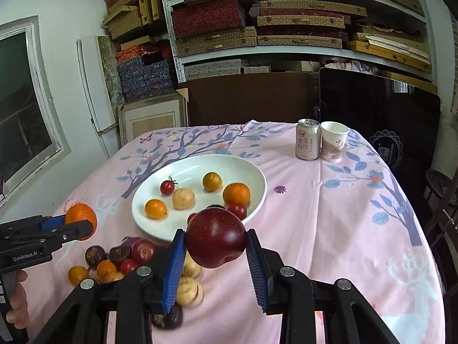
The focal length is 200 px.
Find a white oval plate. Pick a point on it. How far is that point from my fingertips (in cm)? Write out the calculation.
Where the fingertips would meet: at (218, 239), depth ≈ 12.9 cm
White oval plate: at (187, 171), depth ≈ 45.1 cm
Forward = object depth − fingertip depth = 45.1 − 12.9 = 32.2 cm
Right of the fingertips ≈ -6.8 cm
Down from the fingertips ≈ -6.9 cm
Distance = √(forward² + right² + down²) = √(32.2² + (-6.8)² + (-6.9)²) = 33.6 cm
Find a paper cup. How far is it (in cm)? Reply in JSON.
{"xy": [334, 132], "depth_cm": 36.4}
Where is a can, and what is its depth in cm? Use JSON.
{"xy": [307, 128], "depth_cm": 40.2}
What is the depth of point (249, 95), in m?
1.126
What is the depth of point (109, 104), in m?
1.371
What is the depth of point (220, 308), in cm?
20.7
